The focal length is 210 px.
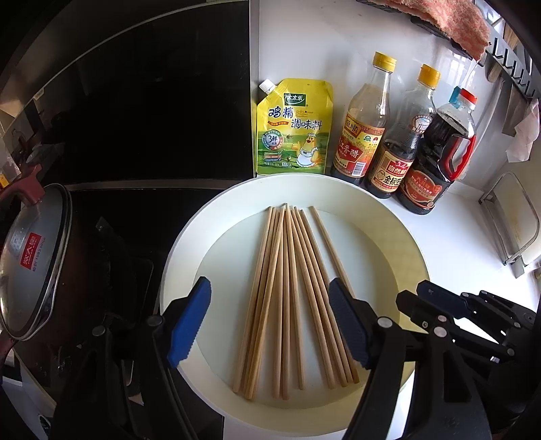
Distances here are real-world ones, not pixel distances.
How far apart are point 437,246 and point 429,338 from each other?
1.117ft

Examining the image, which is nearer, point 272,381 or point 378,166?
point 272,381

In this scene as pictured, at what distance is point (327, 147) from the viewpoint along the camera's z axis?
0.339 meters

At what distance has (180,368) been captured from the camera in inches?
5.07

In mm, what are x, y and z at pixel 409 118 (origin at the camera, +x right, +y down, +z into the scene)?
(204, -157, 221)

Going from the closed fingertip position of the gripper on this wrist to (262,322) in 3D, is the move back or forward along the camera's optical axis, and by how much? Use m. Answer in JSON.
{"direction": "forward", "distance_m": 0.073}

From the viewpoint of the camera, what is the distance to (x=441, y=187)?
0.269 metres

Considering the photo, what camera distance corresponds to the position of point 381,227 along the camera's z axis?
25.1cm

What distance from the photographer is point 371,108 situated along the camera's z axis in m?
0.234

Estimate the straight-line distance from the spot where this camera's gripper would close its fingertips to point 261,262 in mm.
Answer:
115

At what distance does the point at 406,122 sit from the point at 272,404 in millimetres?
399

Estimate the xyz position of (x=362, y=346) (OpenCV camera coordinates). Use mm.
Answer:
(36, 47, 65)

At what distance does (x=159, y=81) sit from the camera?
193 millimetres

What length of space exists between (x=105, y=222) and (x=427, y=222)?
22.50 inches

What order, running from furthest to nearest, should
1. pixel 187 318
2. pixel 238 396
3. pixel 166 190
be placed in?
1. pixel 166 190
2. pixel 238 396
3. pixel 187 318

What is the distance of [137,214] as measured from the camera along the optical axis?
31.3 centimetres

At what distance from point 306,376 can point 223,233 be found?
0.665 feet

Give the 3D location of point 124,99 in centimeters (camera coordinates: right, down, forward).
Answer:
(-21.6, -18.8, 20.6)

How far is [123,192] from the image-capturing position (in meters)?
0.343

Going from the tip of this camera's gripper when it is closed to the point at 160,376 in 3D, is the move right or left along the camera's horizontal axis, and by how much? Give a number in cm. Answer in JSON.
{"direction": "left", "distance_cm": 3.4}

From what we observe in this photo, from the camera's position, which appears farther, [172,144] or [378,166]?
[378,166]

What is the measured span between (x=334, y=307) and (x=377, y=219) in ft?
0.626

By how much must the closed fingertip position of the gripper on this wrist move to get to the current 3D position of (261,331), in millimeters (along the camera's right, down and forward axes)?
(-8, 75, 67)

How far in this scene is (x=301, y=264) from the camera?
0.808 ft

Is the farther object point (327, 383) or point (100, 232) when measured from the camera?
point (100, 232)

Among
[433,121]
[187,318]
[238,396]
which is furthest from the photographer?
[433,121]

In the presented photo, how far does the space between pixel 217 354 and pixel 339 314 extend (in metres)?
0.158
